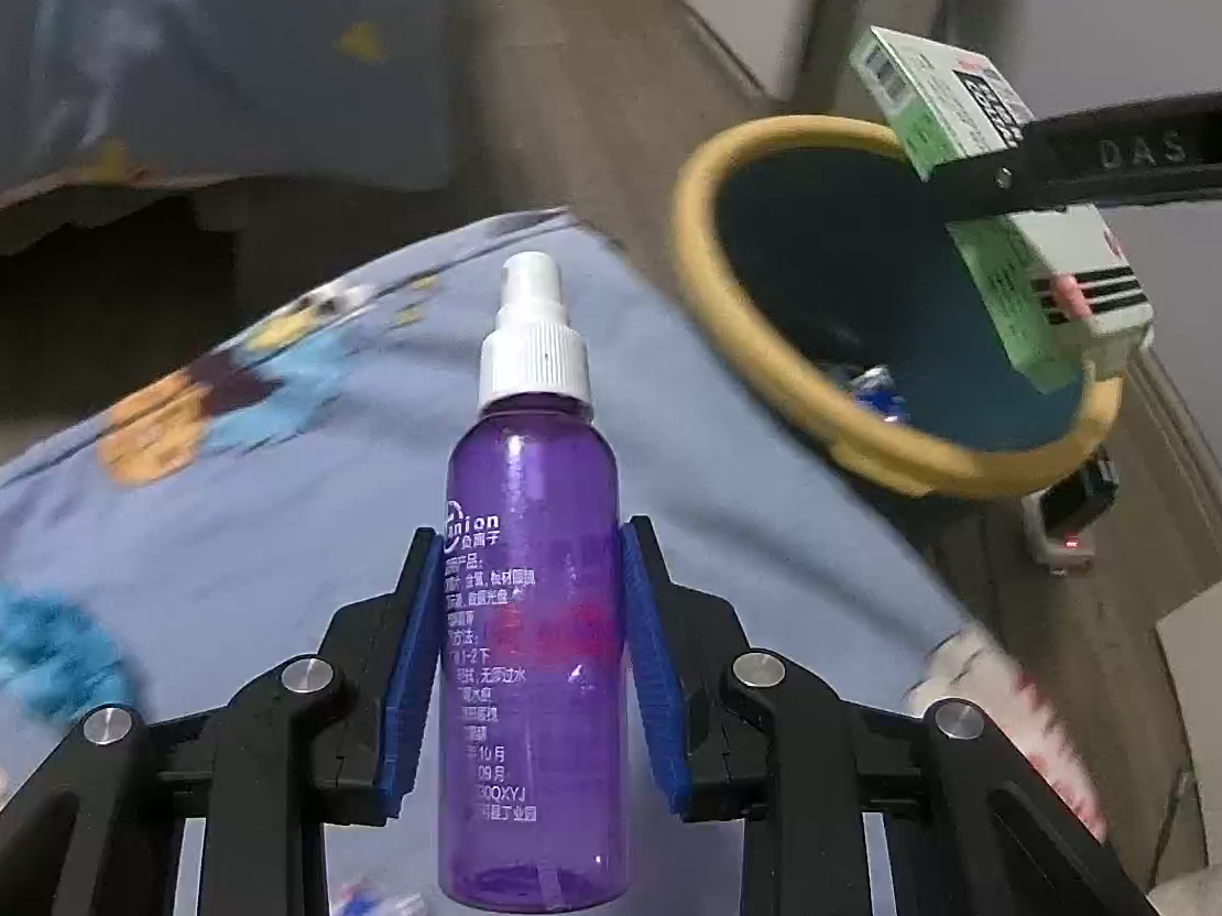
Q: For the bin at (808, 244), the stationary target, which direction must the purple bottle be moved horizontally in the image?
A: right
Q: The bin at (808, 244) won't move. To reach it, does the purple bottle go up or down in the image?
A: up
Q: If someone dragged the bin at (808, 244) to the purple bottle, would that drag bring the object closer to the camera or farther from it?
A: closer
